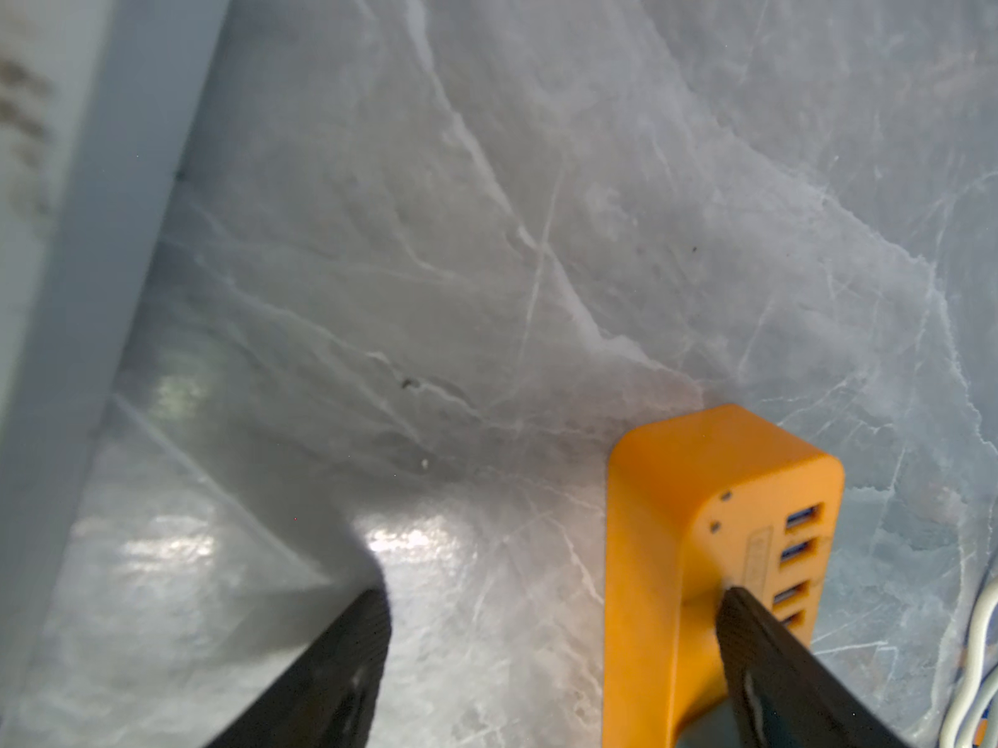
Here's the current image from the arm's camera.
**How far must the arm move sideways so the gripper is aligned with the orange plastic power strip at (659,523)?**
0.9 in to the right to line up with the orange plastic power strip at (659,523).

